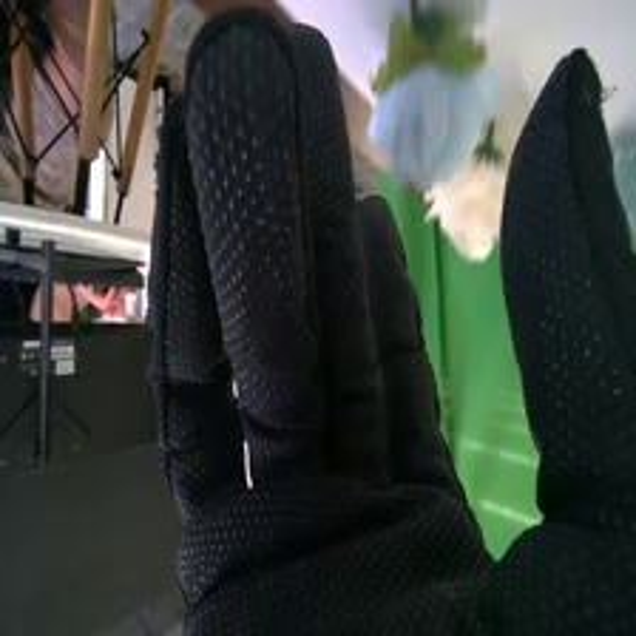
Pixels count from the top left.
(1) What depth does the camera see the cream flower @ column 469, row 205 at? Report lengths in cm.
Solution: That's 17.7 cm.
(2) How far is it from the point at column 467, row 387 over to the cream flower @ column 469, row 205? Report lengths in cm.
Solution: The distance is about 110.8 cm.
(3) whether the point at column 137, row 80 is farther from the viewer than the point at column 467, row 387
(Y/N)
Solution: N.
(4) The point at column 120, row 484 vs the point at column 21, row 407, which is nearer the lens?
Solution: Going with the point at column 21, row 407.
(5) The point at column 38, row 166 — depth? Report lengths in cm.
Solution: 75.8 cm or so.
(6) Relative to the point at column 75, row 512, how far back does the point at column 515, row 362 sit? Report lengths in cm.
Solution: Around 47.1 cm deeper.
